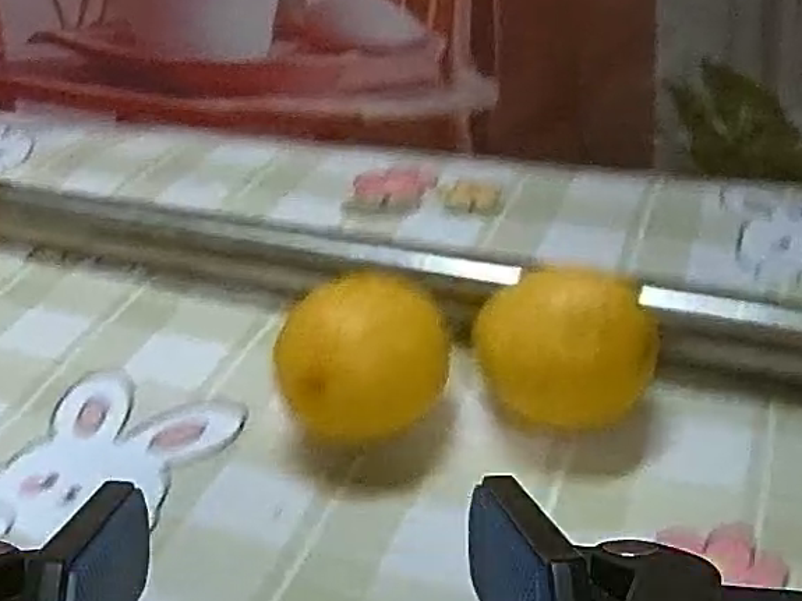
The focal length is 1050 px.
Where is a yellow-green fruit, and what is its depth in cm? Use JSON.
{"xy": [561, 342], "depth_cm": 32.2}
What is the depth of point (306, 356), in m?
0.333
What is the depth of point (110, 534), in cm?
12.2
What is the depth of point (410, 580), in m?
0.299
